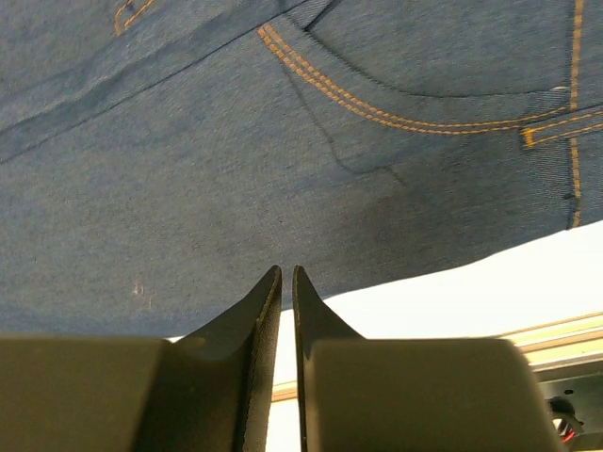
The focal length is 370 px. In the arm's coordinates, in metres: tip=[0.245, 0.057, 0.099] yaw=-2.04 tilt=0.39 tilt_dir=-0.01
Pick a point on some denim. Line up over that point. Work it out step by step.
Denim: pixel (236, 169)
Where the gripper would land: (314, 195)
Gap right in the image ≈ -0.048 m
Gap up in the image ≈ 0.009 m
Image right, in the arm's axes = (cos(yaw), sin(yaw)) = (cos(-2.04), sin(-2.04)) = (-0.452, -0.892)
Image up, in the arm's axes = (-sin(yaw), cos(yaw)) = (0.892, -0.452)
Move = gap right × image right + gap up × image up = -0.048 × (-0.452, -0.892) + 0.009 × (0.892, -0.452) = (0.030, 0.039) m
New position = tip + move = (0.245, 0.057) + (0.030, 0.039) = (0.275, 0.096) m
Distance to move = √(0.030² + 0.039²) = 0.049 m
Lined up before the move (within 0.02 m)? 0.049 ≥ 0.02, so no
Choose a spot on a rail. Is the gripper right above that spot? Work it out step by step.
Rail: pixel (556, 330)
Where the gripper would land: (314, 195)
Gap right in the image ≈ 0.168 m
Gap up in the image ≈ -0.095 m
Image right, in the arm's axes = (cos(yaw), sin(yaw)) = (cos(-2.04), sin(-2.04)) = (-0.452, -0.892)
Image up, in the arm's axes = (-sin(yaw), cos(yaw)) = (0.892, -0.452)
Move = gap right × image right + gap up × image up = 0.168 × (-0.452, -0.892) + (-0.095) × (0.892, -0.452) = (-0.161, -0.107) m
New position = tip + move = (0.245, 0.057) + (-0.161, -0.107) = (0.084, -0.050) m
Distance to move = √((-0.161)² + (-0.107)²) = 0.193 m
Lined up (within 0.02 m)? 0.193 ≥ 0.02, so no
